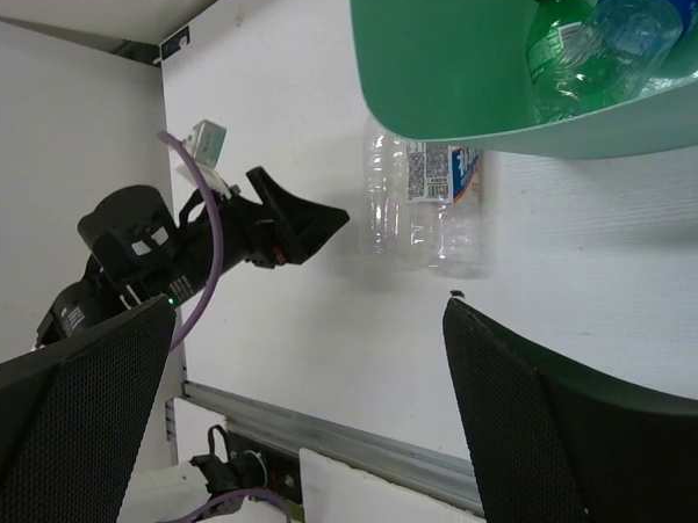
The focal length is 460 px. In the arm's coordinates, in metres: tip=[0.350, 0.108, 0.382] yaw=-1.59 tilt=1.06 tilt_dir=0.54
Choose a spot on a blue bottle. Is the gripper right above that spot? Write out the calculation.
Blue bottle: pixel (640, 19)
Where the gripper would land: (598, 255)
Offset right in the picture: about 0.041 m
Offset up in the picture: about 0.171 m
Picture right, in the arm's axes = (cos(yaw), sin(yaw)) = (cos(-1.59), sin(-1.59)) = (-0.019, -1.000)
Picture up, in the arm's axes = (-sin(yaw), cos(yaw)) = (1.000, -0.019)
Move = offset right * picture right + offset up * picture up = 0.041 * (-0.019, -1.000) + 0.171 * (1.000, -0.019) = (0.170, -0.044) m
Target = tip + move = (0.350, 0.108) + (0.170, -0.044) = (0.520, 0.064) m
Distance to move = sqrt(0.170^2 + (-0.044)^2) = 0.176 m
Lined up (within 0.02 m)? 0.176 >= 0.02, so no
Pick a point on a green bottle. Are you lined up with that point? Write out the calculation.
Green bottle: pixel (559, 48)
Where the gripper would land: (598, 255)
Offset right in the picture: about -0.018 m
Offset up in the picture: about 0.174 m
Picture right, in the arm's axes = (cos(yaw), sin(yaw)) = (cos(-1.59), sin(-1.59)) = (-0.019, -1.000)
Picture up, in the arm's axes = (-sin(yaw), cos(yaw)) = (1.000, -0.019)
Move = offset right * picture right + offset up * picture up = -0.018 * (-0.019, -1.000) + 0.174 * (1.000, -0.019) = (0.174, 0.015) m
Target = tip + move = (0.350, 0.108) + (0.174, 0.015) = (0.524, 0.123) m
Distance to move = sqrt(0.174^2 + 0.015^2) = 0.175 m
Lined up (within 0.02 m)? 0.175 >= 0.02, so no
